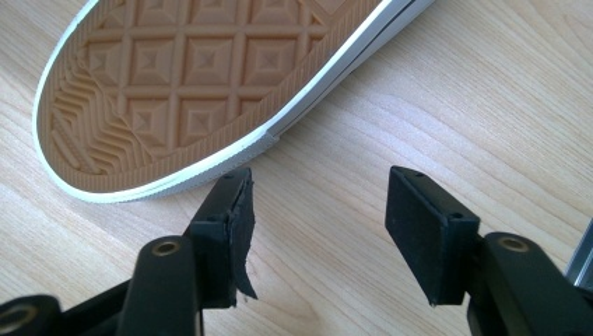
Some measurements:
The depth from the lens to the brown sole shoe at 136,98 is 0.121 m.
